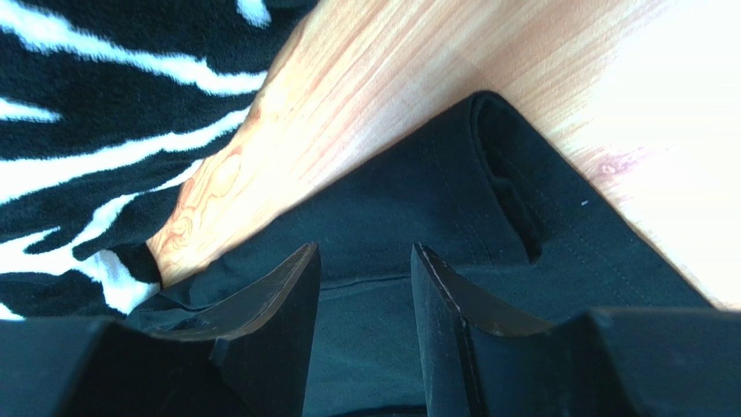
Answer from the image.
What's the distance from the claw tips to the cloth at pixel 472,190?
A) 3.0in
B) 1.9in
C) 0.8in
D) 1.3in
B
